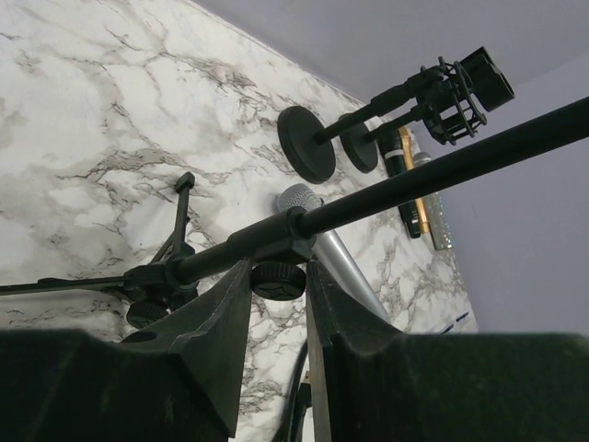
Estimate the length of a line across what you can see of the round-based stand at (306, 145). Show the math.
True size ≈ 10.5 cm
Opposite edges: (288, 108), (324, 180)
Apparent size = sqrt((324 - 288)^2 + (180 - 108)^2) = 80 px
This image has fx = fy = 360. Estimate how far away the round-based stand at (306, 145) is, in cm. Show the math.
Distance = focal length * true size / apparent size = 360 * 10.5 / 80 = 47.2 cm
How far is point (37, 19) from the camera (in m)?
0.252
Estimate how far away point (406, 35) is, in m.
0.576
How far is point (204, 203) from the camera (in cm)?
32.2
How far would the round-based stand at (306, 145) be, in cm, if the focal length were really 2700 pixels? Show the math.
Distance = focal length * true size / apparent size = 2700 * 10.5 / 80 = 354.4 cm
